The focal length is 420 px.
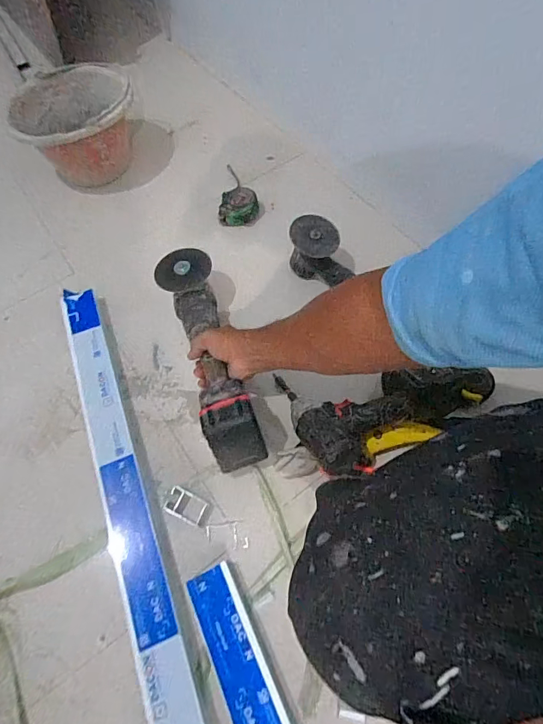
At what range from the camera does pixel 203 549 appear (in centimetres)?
61.1

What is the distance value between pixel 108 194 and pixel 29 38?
70.8 cm

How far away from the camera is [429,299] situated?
0.30 meters

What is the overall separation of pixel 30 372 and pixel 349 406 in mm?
549

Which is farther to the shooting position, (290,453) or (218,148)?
(218,148)

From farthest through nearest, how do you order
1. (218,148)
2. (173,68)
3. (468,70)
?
(173,68), (218,148), (468,70)

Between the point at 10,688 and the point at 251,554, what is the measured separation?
0.33m

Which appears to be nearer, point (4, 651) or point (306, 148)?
point (4, 651)

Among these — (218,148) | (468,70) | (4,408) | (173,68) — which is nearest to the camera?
(468,70)

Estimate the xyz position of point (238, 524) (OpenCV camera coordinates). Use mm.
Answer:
(-49, 234, 632)

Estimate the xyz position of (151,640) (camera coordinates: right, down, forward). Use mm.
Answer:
(-148, 339, 543)

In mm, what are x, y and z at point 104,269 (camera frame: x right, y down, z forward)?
(-340, -190, 832)

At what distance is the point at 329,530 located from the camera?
28.6 cm

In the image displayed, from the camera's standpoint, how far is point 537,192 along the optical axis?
22.1cm

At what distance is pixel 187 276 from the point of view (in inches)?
28.12

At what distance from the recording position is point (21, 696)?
1.805ft

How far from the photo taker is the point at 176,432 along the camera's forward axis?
689 millimetres

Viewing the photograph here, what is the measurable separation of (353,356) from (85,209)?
2.397 ft

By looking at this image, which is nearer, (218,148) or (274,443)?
(274,443)

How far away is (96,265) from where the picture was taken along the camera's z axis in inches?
32.85

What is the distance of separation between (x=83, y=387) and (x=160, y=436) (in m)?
0.15

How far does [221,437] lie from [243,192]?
0.54 m

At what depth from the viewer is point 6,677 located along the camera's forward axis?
559 millimetres
